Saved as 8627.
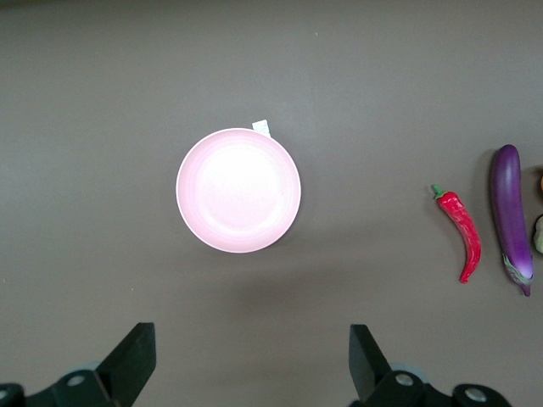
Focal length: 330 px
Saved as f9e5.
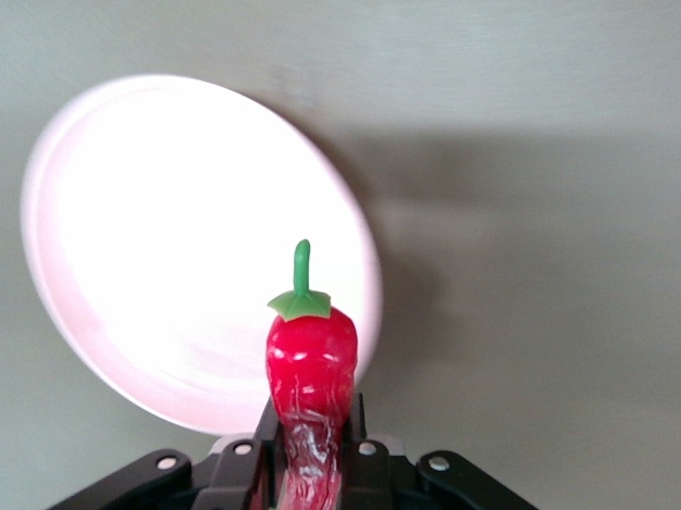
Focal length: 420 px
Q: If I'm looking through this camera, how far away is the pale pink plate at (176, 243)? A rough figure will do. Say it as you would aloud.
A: Two hundred forty-three millimetres
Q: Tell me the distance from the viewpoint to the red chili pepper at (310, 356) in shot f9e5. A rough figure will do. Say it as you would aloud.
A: One hundred twenty-three millimetres
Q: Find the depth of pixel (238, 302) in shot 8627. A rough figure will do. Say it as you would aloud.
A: Five hundred sixty-seven millimetres
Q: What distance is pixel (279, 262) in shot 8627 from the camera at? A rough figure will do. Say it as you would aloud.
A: Five hundred fifty-eight millimetres
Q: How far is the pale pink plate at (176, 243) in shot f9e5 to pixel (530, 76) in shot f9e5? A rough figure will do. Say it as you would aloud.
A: Two hundred millimetres
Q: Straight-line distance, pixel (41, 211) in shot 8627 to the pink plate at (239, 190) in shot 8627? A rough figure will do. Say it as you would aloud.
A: Three hundred forty-one millimetres
